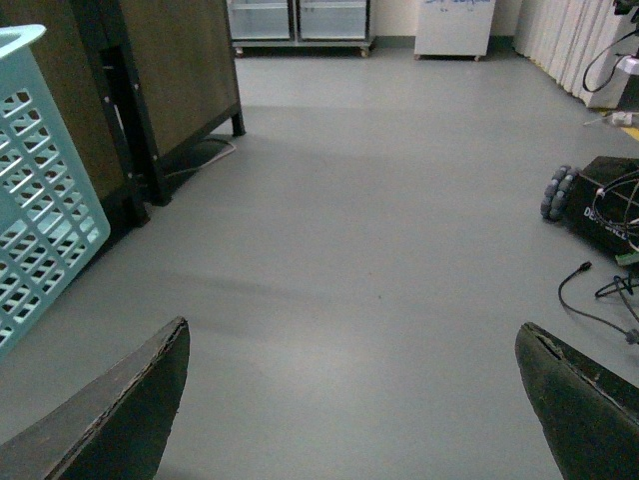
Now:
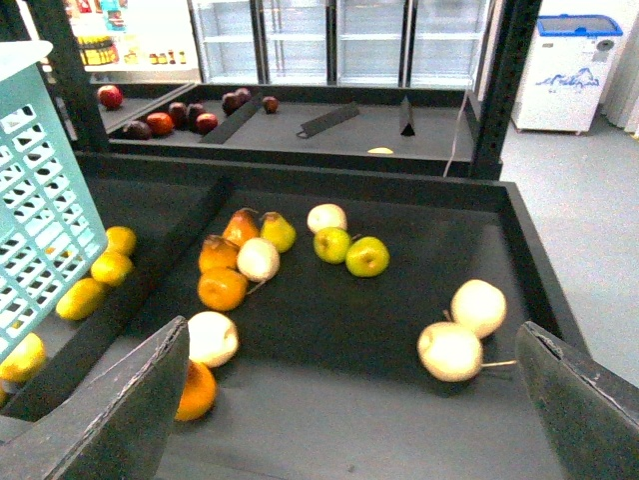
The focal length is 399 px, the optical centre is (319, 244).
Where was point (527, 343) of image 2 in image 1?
on the gripper
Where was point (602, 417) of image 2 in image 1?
on the gripper
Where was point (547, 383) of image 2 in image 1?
on the gripper
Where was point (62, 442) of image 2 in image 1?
on the gripper
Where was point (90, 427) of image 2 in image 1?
on the gripper
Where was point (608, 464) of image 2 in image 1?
on the gripper
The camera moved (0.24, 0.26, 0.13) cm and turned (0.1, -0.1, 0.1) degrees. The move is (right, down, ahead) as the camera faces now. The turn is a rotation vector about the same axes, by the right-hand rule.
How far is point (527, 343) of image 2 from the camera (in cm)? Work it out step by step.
In image 1: it moves with the camera, so can't triangulate
Depth ≈ 9.6 cm
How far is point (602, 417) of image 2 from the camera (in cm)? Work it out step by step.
In image 1: it moves with the camera, so can't triangulate
Depth ≈ 7.4 cm
